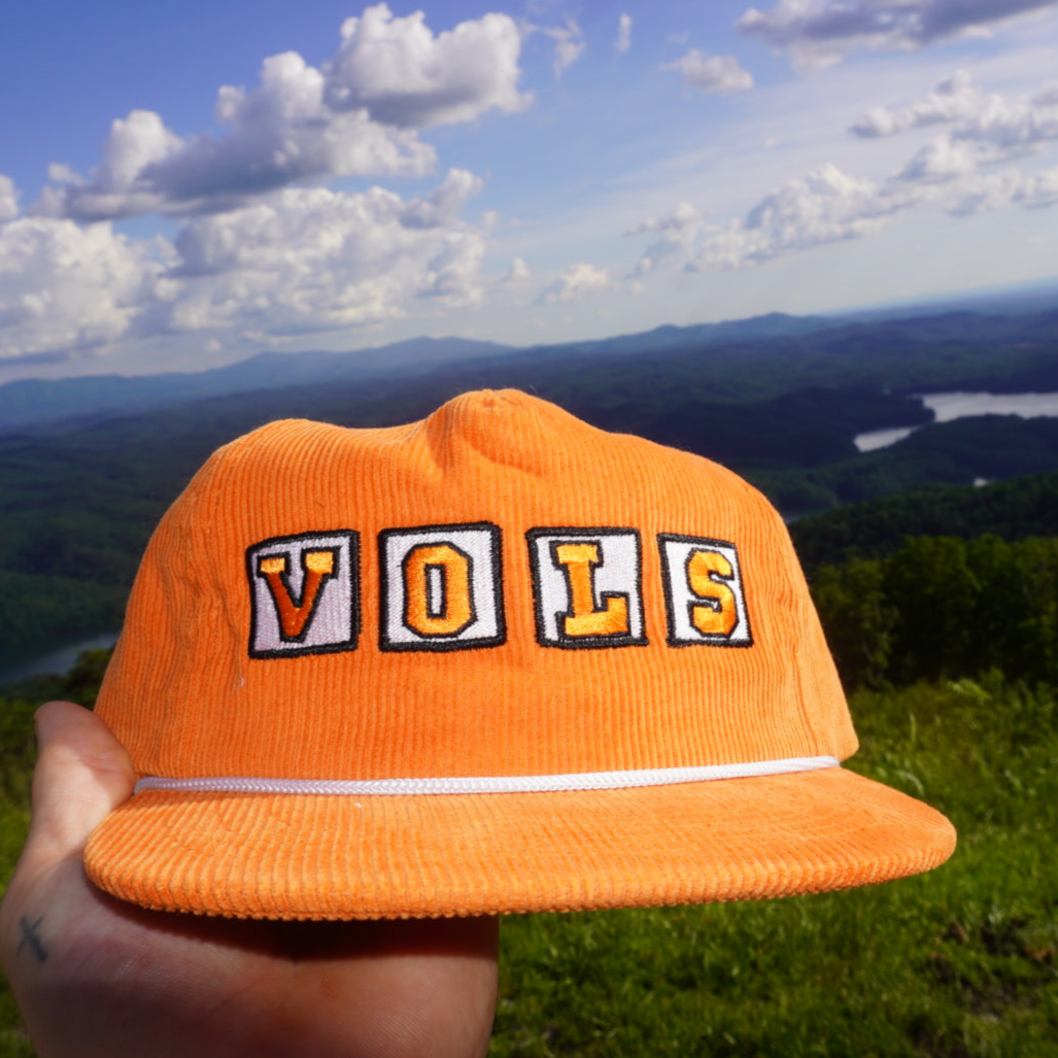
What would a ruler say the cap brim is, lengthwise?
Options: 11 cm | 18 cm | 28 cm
18 cm
